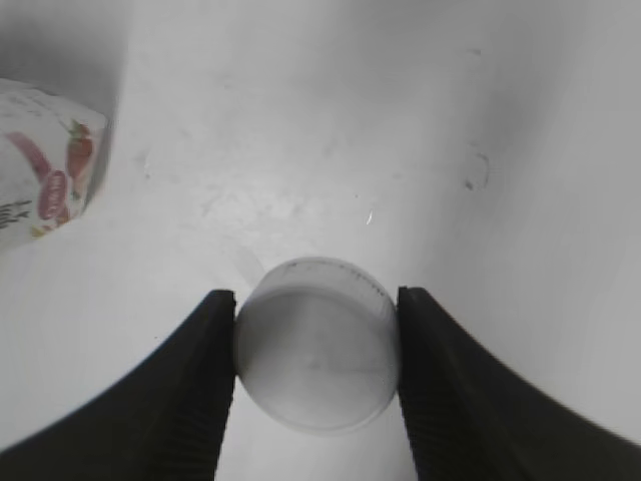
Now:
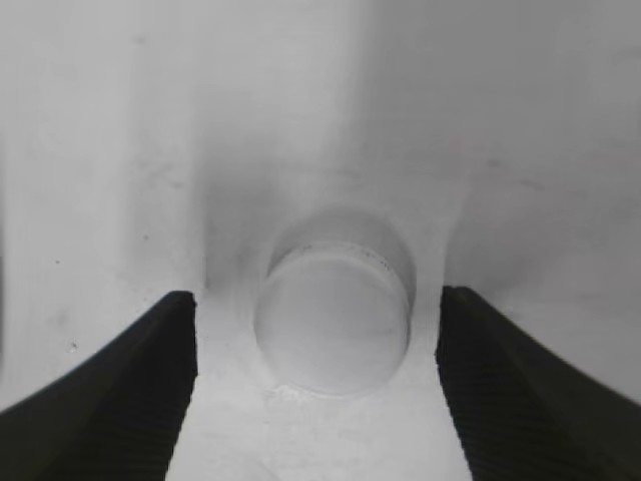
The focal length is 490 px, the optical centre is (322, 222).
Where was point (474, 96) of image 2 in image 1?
[413, 62]
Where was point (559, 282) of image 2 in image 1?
[442, 166]
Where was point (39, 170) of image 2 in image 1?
[163, 67]
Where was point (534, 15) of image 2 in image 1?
[447, 25]
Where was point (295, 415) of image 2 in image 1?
[293, 231]
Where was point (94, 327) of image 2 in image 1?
[179, 167]
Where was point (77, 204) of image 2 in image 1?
[183, 91]
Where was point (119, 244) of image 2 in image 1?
[205, 118]
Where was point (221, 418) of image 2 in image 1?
[248, 230]
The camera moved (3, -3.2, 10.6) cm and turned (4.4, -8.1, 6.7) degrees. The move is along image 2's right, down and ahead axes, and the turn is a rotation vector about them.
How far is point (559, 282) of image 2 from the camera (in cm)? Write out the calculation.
Match in image 1: (442, 166)
Lens distortion: small
With the camera's turn undone = (442, 166) rotated by (-4.4, 8.1, -6.7) degrees = (512, 184)
Parallax in y = 184 − 282 = -98 px
Pixels from centre = 184 − 222 = -38 px
Depth = (focal length × move down − pixels from centre × move ahead) ÷ parallax = (490 × (-3.2) − (-38) × 10.6) ÷ (-98) = (-1568 − (-402.8)) ÷ (-98) = -1165.2 ÷ (-98) = 11.9 cm
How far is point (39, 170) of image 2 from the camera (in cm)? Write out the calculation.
Match in image 1: (163, 67)
Lens distortion: small
With the camera's turn undone = (163, 67) rotated by (-4.4, 8.1, -6.7) degrees = (225, 127)
Parallax in x = 225 − 39 = 186 px
Pixels from centre = 225 − 322 = -97 px
Depth = (focal length × move right − pixels from centre × move ahead) ÷ parallax = (490 × 3 − (-97) × 10.6) ÷ 186 = (1470 − (-1028.2)) ÷ 186 = 2498.2 ÷ 186 = 13.4 cm
